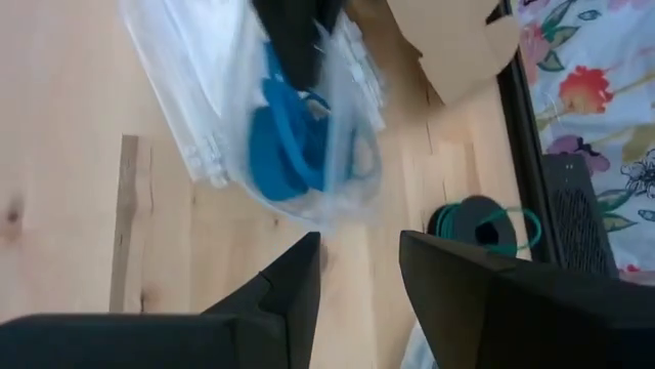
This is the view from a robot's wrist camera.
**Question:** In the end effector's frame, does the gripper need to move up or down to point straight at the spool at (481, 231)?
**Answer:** Down.

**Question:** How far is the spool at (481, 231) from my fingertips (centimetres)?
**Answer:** About 20.4 centimetres.

